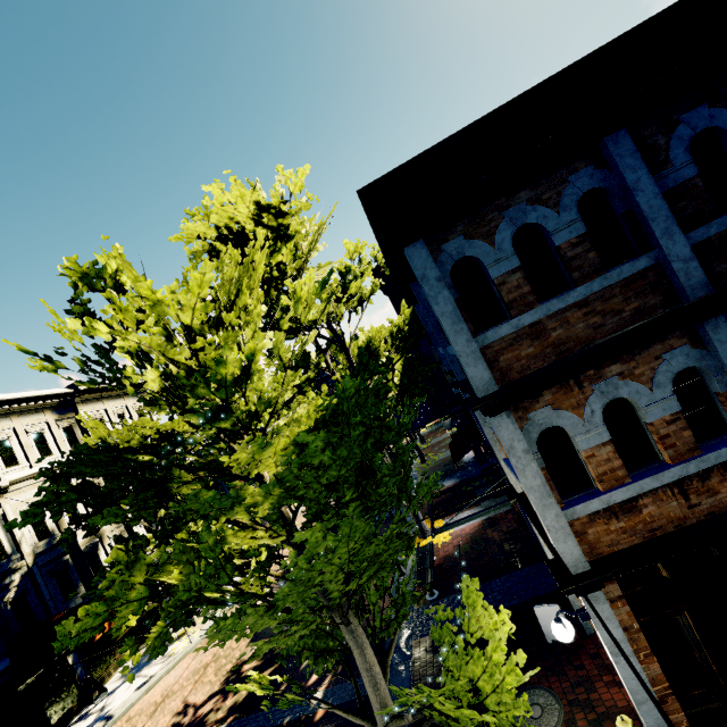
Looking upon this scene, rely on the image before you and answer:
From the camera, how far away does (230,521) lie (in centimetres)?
533

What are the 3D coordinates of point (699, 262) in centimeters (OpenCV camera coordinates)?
(456, -137, 494)

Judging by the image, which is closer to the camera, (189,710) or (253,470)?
(253,470)

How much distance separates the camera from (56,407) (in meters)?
20.2

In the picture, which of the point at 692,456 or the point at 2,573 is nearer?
the point at 692,456

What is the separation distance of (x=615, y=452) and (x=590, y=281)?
2.47m

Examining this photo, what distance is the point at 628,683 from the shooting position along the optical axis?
16.8 ft

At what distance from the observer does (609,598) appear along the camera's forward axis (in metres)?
5.27

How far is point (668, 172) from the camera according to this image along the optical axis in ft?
16.2

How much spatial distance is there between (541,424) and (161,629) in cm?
535

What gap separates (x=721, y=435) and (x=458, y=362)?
4.32m

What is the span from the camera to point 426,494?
17.2 ft

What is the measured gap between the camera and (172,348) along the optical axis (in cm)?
439

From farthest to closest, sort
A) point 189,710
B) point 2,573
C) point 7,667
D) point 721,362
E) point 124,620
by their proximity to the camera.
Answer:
1. point 2,573
2. point 7,667
3. point 189,710
4. point 721,362
5. point 124,620

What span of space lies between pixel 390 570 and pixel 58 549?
19135mm

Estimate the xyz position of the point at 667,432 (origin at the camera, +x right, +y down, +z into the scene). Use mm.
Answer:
(4242, 959, 5074)

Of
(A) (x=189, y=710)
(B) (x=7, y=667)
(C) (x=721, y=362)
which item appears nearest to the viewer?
(C) (x=721, y=362)

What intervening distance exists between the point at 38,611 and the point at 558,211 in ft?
77.3

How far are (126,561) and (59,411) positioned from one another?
72.1 feet

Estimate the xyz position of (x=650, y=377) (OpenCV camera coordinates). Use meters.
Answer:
(4.01, 0.20, 5.09)

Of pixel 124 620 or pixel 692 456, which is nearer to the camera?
pixel 124 620

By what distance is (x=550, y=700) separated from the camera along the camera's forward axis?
707 cm

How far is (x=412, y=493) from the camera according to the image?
833 inches
